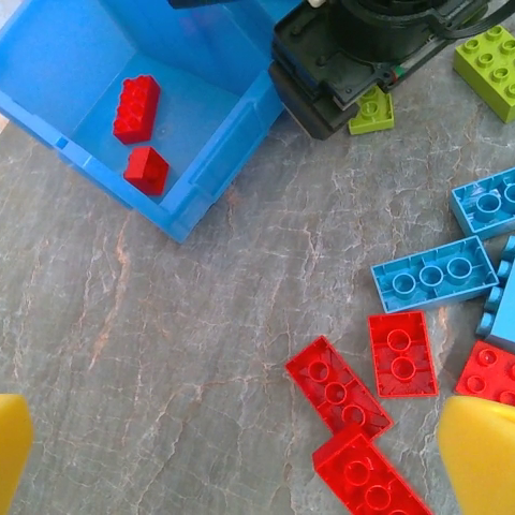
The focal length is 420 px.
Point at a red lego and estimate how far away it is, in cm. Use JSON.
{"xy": [329, 383], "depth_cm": 25.2}
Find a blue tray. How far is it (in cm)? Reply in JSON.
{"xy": [53, 70], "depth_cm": 40.9}
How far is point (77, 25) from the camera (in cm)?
40.4
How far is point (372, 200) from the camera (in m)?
0.304
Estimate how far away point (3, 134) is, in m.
0.515
